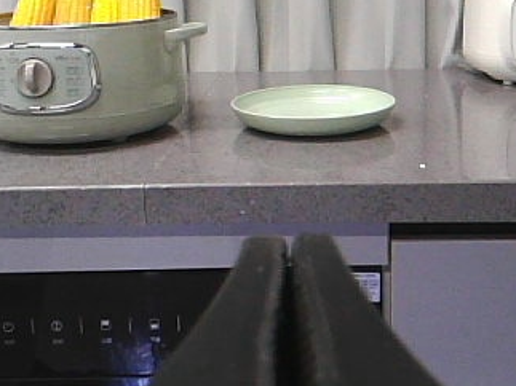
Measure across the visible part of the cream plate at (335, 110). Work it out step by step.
Physical size ~ 18.0 cm
Edges: (234, 110), (392, 110)
Apparent size = 392 - 234 = 158 px
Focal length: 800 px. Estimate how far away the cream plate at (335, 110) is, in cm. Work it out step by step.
Depth = focal length * physical size / apparent size = 800 * 18.0 / 158 = 91.1 cm
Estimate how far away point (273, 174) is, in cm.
73.6
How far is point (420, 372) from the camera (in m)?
0.080
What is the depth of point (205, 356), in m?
0.062
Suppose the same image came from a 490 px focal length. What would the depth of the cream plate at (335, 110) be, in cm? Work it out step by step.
Depth = focal length * physical size / apparent size = 490 * 18.0 / 158 = 55.8 cm
